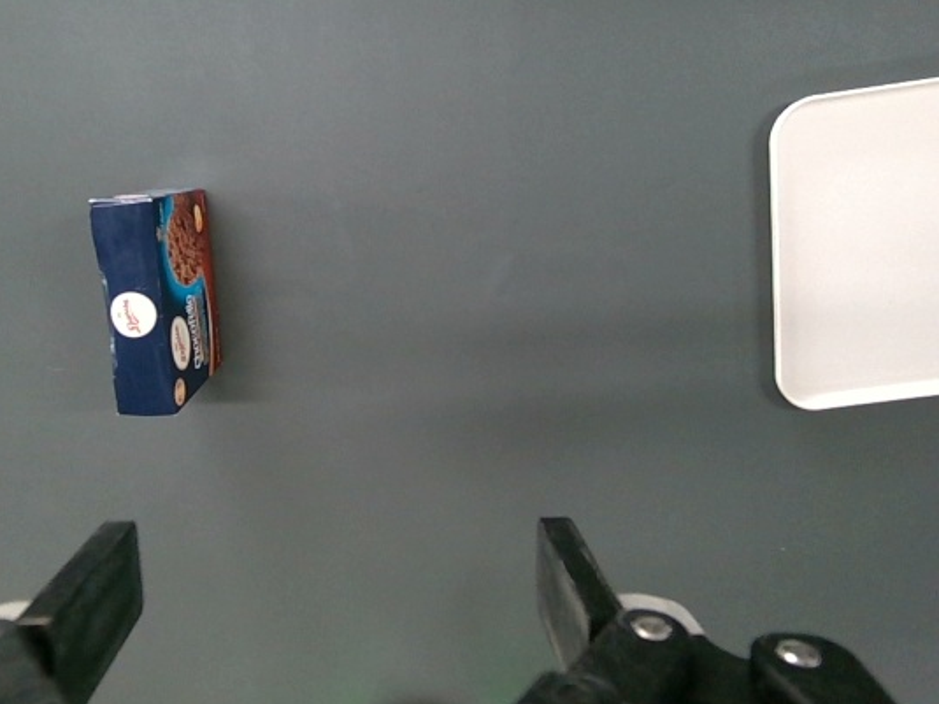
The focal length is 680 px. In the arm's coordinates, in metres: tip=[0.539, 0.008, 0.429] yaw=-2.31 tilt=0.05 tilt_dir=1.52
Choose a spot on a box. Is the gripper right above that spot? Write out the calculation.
Box: at (150, 237)
Spot straight below the gripper: (382, 265)
Gap right in the picture ≈ -0.153 m
Gap up in the picture ≈ 0.038 m
Picture right, in the arm's axes = (cos(yaw), sin(yaw)) = (cos(-2.31), sin(-2.31)) = (-0.674, -0.739)
Picture up, in the arm's axes = (-sin(yaw), cos(yaw)) = (0.739, -0.674)
Move = gap right * picture right + gap up * picture up = -0.153 * (-0.674, -0.739) + 0.038 * (0.739, -0.674) = (0.131, 0.087) m
Target = tip + move = (0.539, 0.008) + (0.131, 0.087) = (0.670, 0.095) m
Distance to move = sqrt(0.131^2 + 0.087^2) = 0.157 m
Lined up (within 0.02 m)? 0.157 >= 0.02, so no
